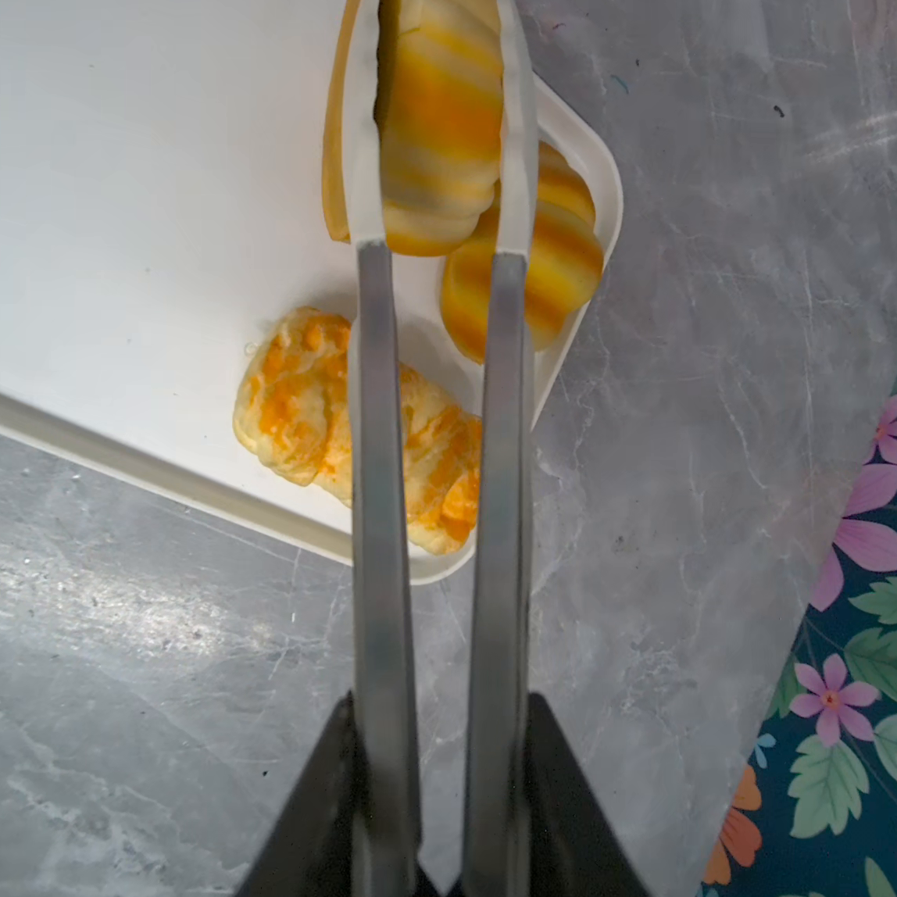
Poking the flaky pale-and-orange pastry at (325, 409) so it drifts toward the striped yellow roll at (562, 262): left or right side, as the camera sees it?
left

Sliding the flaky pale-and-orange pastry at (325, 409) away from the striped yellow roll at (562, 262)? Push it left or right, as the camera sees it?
left

